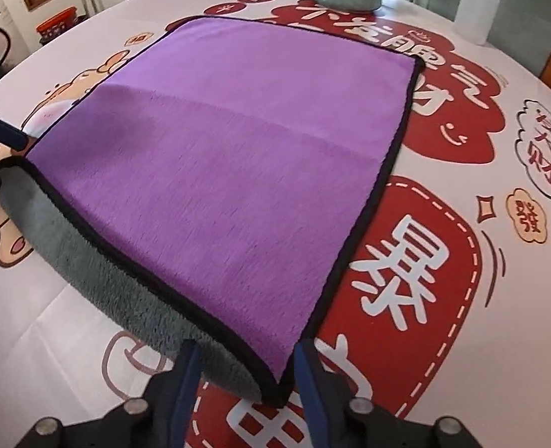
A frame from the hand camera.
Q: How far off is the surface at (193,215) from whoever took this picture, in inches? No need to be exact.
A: about 7 inches
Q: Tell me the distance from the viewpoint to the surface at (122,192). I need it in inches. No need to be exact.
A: about 7 inches
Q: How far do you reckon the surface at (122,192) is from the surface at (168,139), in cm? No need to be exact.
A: about 5 centimeters
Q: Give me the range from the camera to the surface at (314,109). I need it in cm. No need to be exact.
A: about 23 centimeters
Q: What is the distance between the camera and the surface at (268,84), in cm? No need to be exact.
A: about 24 centimeters
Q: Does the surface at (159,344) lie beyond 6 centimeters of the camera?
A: yes
